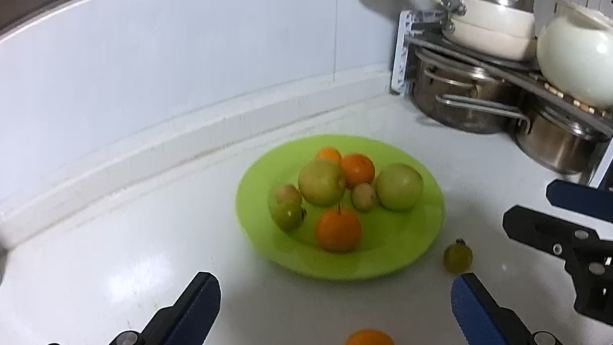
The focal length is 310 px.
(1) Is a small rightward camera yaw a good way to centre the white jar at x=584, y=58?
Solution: yes
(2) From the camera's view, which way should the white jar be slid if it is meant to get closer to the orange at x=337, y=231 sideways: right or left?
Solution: left
